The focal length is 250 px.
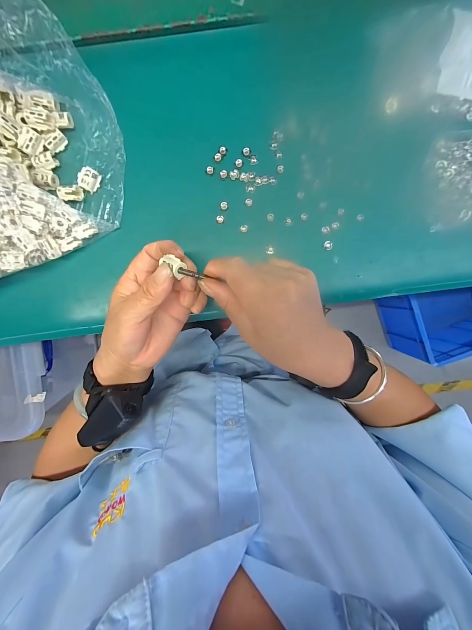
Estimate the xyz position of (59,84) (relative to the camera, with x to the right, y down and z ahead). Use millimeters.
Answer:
(-170, -221, 241)

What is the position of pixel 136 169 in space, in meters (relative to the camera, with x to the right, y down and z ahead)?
(-0.108, -0.158, 0.273)

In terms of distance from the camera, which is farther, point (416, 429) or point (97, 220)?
point (97, 220)

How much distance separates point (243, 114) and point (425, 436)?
37.0cm

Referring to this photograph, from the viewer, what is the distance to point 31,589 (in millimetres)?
161

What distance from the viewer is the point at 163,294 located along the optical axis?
0.214 meters

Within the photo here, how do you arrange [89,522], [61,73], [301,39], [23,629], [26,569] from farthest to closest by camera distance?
1. [301,39]
2. [61,73]
3. [89,522]
4. [26,569]
5. [23,629]

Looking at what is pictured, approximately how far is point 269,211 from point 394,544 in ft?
0.969

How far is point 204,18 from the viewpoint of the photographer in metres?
0.258

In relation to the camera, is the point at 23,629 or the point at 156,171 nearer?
the point at 23,629

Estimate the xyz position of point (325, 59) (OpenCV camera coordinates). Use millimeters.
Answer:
(94, -268, 265)

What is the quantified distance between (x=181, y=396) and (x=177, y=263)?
0.494 feet

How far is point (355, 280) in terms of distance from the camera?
284 millimetres

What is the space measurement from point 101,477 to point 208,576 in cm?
15.8

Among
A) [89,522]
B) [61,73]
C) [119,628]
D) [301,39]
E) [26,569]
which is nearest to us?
[119,628]

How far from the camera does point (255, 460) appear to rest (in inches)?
8.12

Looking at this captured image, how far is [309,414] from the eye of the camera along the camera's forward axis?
0.242 meters

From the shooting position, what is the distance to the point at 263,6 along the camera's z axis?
10.20 inches

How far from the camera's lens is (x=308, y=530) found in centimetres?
16.6

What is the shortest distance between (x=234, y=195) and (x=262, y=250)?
0.224 feet

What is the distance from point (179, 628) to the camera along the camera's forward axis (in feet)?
0.370

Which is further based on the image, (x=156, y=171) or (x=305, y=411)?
(x=156, y=171)

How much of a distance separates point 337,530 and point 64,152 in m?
0.423
